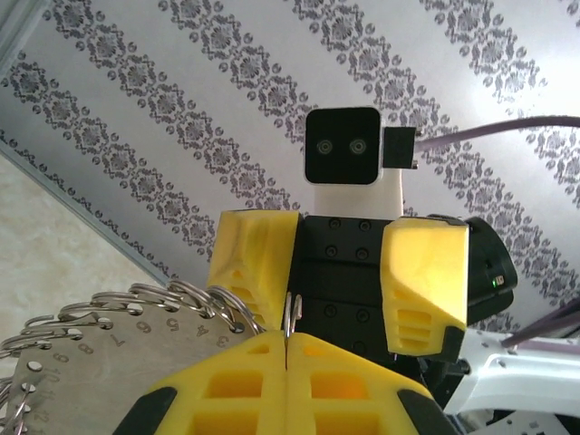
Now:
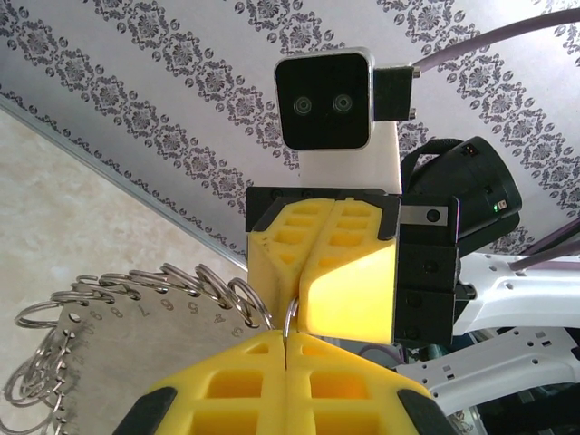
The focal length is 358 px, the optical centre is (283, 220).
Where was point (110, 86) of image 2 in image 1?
[121, 152]
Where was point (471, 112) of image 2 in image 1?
[457, 202]
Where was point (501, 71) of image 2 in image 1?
[482, 167]
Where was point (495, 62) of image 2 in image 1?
[476, 160]
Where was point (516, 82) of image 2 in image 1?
[496, 178]
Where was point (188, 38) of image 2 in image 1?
[202, 117]
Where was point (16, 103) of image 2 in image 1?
[28, 161]
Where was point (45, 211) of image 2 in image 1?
[41, 267]
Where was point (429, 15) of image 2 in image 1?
[418, 116]
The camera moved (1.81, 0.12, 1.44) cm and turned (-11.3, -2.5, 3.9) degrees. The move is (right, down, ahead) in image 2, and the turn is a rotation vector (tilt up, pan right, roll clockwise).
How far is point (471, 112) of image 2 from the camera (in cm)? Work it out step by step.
In image 1: (457, 202)
Lens distortion: small
With the camera's turn undone = (457, 202) rotated by (11.3, 2.5, -3.9) degrees = (479, 115)
Disparity in x = 479 - 471 = 8 px, too small to triangulate
Estimated depth ≈ 56.0 cm
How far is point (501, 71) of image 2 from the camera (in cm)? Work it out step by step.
In image 1: (482, 167)
Lens distortion: small
With the camera's turn undone = (482, 167) rotated by (11.3, 2.5, -3.9) degrees = (508, 74)
Disparity in x = 508 - 501 = 7 px, too small to triangulate
Estimated depth ≈ 52.4 cm
